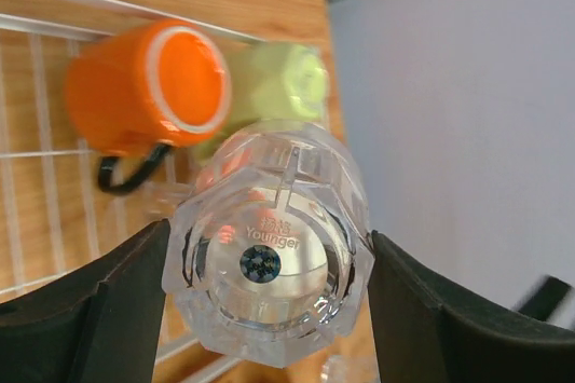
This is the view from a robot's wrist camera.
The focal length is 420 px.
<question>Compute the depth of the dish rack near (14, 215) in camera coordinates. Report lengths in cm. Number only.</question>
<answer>30.8</answer>
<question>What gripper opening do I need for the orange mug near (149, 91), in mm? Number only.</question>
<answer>78</answer>
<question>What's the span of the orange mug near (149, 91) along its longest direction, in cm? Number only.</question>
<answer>11.4</answer>
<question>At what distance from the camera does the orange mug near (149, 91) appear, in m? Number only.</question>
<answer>0.251</answer>
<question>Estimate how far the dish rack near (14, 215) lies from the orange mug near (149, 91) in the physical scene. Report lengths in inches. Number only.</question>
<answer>6.0</answer>
